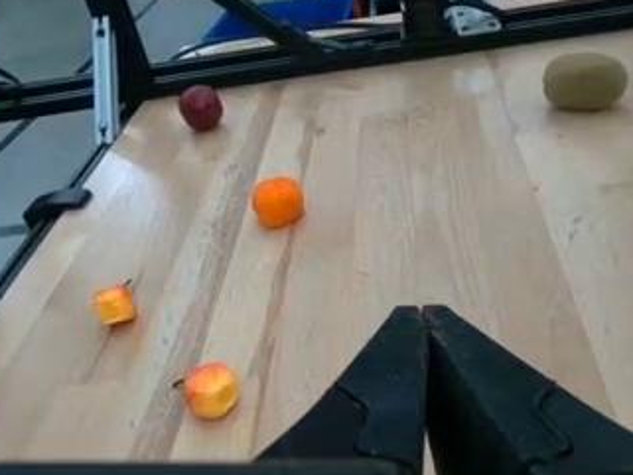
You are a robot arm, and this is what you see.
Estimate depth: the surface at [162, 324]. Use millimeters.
444

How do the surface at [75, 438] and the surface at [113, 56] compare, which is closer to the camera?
surface at [75, 438]

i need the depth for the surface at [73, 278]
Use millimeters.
512

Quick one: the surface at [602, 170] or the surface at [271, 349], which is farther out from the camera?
surface at [602, 170]

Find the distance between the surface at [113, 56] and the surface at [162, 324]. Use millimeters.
427

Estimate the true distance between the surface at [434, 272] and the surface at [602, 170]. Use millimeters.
173

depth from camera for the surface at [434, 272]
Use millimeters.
426

